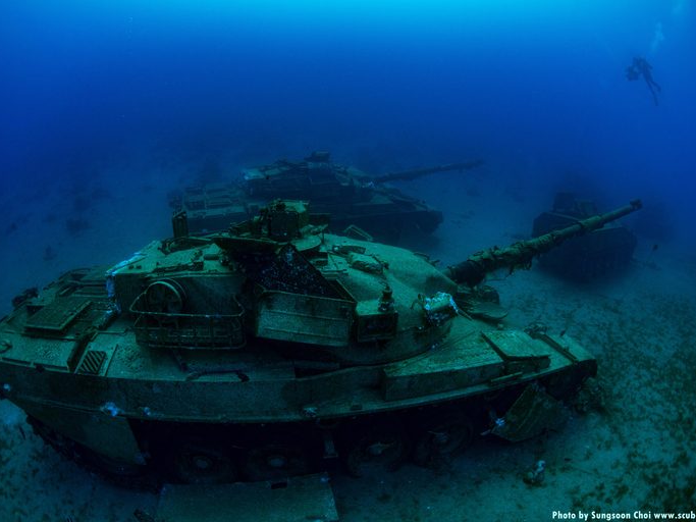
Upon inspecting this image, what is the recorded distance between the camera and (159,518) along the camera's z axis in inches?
230

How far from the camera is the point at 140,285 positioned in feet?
19.6

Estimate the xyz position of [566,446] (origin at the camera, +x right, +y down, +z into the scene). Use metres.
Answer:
(4.36, 3.71, 7.56)

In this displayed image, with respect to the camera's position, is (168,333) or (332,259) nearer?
(168,333)

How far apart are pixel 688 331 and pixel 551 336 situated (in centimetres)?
743

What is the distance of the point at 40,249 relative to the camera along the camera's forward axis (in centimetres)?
1794

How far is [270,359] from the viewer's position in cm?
602

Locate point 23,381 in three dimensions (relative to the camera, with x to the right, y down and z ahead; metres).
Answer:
(-5.27, 1.96, 5.83)

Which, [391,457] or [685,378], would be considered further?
[685,378]

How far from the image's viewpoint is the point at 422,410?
6.69 m

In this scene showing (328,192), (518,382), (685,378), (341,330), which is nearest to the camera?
(341,330)

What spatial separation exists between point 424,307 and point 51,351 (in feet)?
20.3

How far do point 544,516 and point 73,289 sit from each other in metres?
10.1

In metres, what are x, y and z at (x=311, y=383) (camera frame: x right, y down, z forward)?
(-0.59, 1.93, 5.80)

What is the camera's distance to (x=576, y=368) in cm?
751

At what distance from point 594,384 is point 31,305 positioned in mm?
12247

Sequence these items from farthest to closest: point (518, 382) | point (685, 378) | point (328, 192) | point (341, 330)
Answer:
point (328, 192) > point (685, 378) > point (518, 382) > point (341, 330)

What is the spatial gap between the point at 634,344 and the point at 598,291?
3474 millimetres

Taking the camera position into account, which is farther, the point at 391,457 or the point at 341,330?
the point at 391,457

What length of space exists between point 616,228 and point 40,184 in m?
38.3

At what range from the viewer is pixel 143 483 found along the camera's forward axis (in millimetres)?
6539

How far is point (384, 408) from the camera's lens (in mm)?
5953

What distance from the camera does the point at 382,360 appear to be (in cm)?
624
